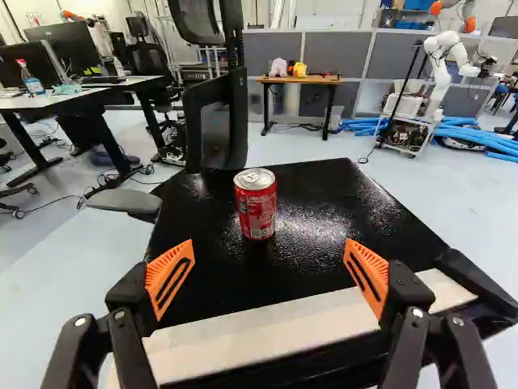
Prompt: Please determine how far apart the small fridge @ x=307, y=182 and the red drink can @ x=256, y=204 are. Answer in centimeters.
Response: 21.9 centimeters.

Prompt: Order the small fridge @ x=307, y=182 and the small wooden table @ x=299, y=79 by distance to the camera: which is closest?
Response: The small fridge.

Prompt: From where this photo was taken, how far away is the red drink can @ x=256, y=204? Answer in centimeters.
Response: 25.7 centimeters.

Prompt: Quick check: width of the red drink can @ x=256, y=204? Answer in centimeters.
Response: 5.5 centimeters.

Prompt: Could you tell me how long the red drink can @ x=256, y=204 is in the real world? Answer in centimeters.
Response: 10.8 centimeters.

